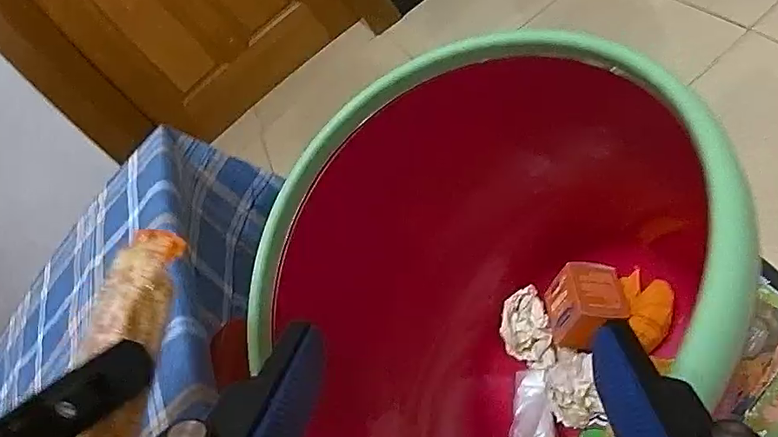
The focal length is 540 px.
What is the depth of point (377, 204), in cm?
32.4
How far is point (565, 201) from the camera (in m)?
0.364
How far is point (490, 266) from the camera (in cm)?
40.0
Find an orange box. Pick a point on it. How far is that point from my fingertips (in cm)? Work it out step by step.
Where the fingertips would meet: at (459, 341), depth: about 12.9 cm
Orange box: at (586, 297), depth: about 37.8 cm
Forward = object depth - fingertip depth = 37.8 - 12.9 = 24.9 cm
Right of the fingertips: about 9.5 cm
Down from the fingertips: about 3.9 cm
Total distance = sqrt(forward^2 + right^2 + down^2) = sqrt(24.9^2 + 9.5^2 + 3.9^2) = 26.9 cm
